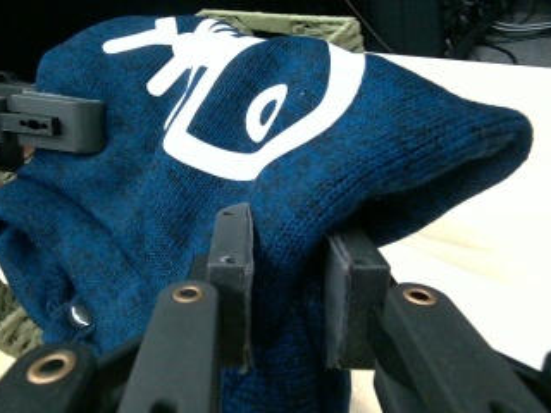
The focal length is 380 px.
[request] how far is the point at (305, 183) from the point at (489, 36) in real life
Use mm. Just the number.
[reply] 1904
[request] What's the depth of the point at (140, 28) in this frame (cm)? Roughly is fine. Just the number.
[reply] 18
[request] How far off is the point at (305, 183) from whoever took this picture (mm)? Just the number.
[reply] 85
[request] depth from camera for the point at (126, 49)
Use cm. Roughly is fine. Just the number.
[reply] 18
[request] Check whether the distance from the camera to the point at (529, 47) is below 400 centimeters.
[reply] Yes
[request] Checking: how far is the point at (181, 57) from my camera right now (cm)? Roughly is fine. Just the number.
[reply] 17
